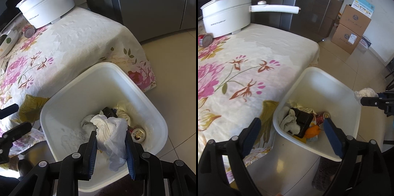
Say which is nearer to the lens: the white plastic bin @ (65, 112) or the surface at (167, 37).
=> Looking at the white plastic bin @ (65, 112) and the surface at (167, 37), what sits nearer the lens is the white plastic bin @ (65, 112).
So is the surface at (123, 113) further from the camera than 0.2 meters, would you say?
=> yes
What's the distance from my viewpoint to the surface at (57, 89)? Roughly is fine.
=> The camera sees the surface at (57, 89) at a depth of 0.24 meters.
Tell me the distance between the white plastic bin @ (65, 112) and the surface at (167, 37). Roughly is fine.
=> The real-world distance between the white plastic bin @ (65, 112) and the surface at (167, 37) is approximately 0.70 meters.
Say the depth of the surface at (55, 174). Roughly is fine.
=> The surface at (55, 174) is at a depth of 0.06 meters.
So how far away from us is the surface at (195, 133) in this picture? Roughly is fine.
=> The depth of the surface at (195, 133) is 0.32 meters.
